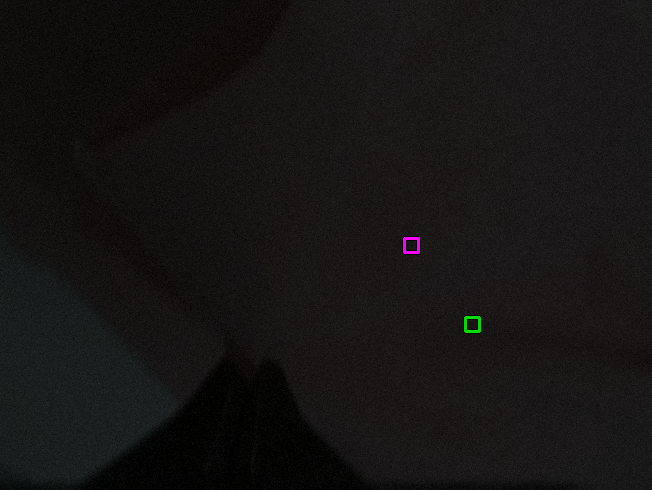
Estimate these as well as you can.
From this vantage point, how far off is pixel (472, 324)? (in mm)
295mm
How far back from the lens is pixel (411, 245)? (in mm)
264mm
